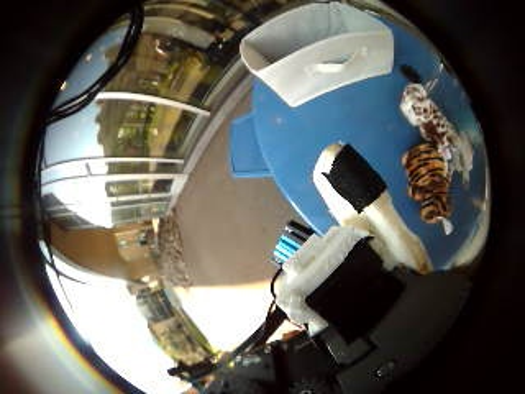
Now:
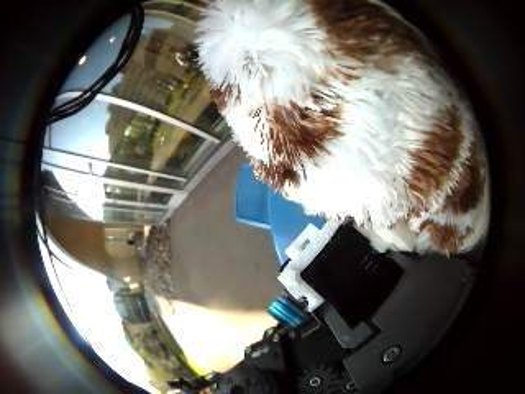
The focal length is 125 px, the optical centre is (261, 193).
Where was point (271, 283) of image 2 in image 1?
hidden
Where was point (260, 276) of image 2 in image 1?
[267, 242]
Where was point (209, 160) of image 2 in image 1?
[203, 135]
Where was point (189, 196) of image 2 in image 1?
[189, 178]
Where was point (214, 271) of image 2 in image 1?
[222, 247]
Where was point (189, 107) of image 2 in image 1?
[176, 86]
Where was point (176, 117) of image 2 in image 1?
[168, 97]
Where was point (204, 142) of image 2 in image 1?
[196, 117]
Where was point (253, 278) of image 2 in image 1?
[261, 245]
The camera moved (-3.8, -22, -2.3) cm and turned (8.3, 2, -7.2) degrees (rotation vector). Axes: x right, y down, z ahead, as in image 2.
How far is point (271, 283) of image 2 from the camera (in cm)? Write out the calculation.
In image 1: hidden, so can't triangulate
Depth ≈ 117.5 cm
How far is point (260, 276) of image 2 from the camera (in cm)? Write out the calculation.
In image 1: (267, 242)
Lens distortion: too large to triangulate
Depth ≈ 126.6 cm
